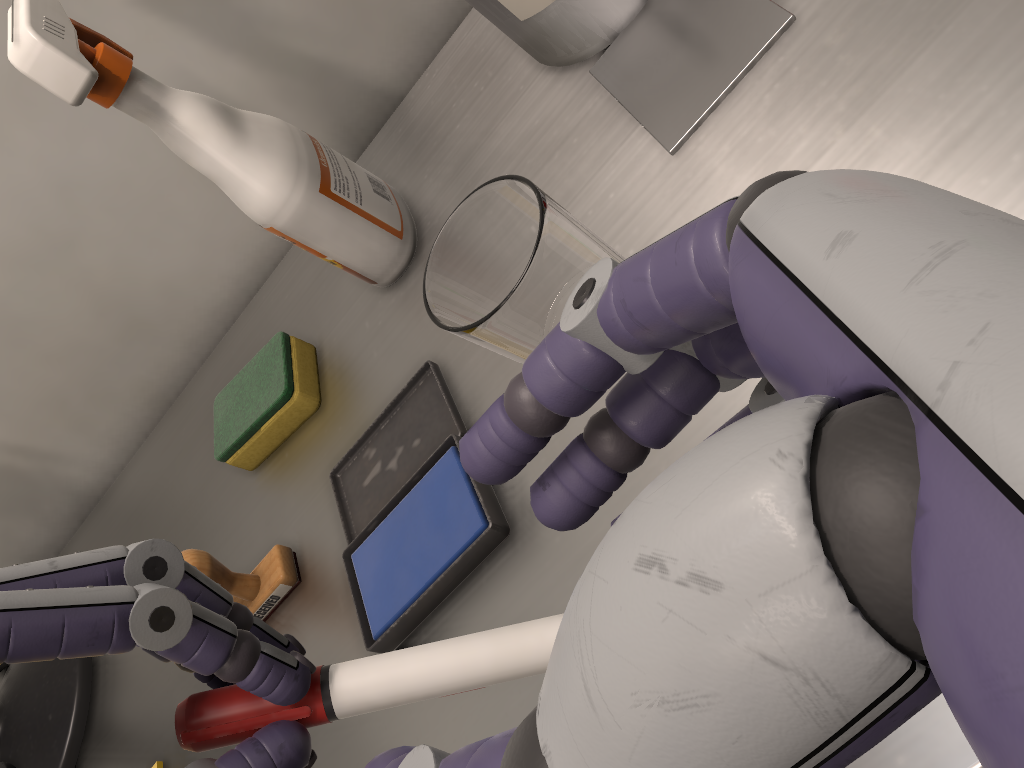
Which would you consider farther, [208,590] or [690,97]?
[690,97]

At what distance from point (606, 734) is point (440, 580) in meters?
0.397

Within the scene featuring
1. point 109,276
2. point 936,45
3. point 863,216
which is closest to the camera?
point 863,216

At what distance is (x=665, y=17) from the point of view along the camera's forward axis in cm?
53.0

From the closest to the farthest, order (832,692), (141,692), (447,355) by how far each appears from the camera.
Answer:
(832,692), (447,355), (141,692)

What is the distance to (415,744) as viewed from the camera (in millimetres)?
472

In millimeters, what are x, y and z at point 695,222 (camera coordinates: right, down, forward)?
(30, -26, 149)

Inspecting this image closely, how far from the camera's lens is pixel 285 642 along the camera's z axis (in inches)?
11.60

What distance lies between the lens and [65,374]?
803 mm

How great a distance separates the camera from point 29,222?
0.706 meters

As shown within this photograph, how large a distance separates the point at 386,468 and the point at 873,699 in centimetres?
50.4

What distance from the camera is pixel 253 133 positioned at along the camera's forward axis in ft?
1.894

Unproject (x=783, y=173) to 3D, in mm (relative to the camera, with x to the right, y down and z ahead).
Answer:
(40, -31, 135)

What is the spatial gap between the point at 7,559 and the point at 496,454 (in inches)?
35.15

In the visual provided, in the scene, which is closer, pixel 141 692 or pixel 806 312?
pixel 806 312

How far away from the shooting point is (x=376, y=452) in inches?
23.03

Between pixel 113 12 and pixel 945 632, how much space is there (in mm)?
701

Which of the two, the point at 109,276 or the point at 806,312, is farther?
the point at 109,276

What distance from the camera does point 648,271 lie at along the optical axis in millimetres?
157

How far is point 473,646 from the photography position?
11.35 inches

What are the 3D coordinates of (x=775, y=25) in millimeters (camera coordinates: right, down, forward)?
(134, -183, 464)

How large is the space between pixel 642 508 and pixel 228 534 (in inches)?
25.59

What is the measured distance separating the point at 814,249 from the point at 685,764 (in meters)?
0.057
